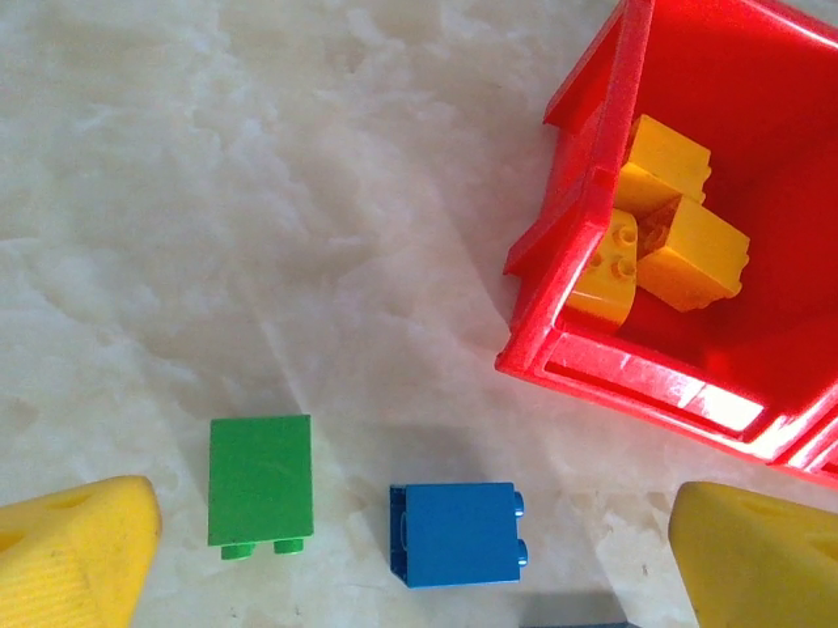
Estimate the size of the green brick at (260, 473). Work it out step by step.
Actual span ~ 3.8 cm
Edge pixels: (260, 418), (260, 543)
Span in the image = 543 - 418 = 125 px
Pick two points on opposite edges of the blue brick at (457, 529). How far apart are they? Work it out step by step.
Actual span ~ 3.2 cm
Edge pixels: (456, 483), (459, 585)
Span in the image = sqrt((459 - 456)**2 + (585 - 483)**2) = 102 px
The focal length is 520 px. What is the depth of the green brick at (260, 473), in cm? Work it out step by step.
Depth = focal length * actual span / span in the image = 520 * 3.8 / 125 = 15.8 cm
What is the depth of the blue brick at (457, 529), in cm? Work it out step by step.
Depth = focal length * actual span / span in the image = 520 * 3.2 / 102 = 16.3 cm
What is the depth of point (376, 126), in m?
0.25
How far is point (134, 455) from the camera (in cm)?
18.4
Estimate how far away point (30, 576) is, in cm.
6.4
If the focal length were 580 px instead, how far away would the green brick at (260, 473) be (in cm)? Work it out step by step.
Depth = focal length * actual span / span in the image = 580 * 3.8 / 125 = 17.6 cm
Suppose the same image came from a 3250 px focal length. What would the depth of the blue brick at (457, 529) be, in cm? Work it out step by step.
Depth = focal length * actual span / span in the image = 3250 * 3.2 / 102 = 102.0 cm
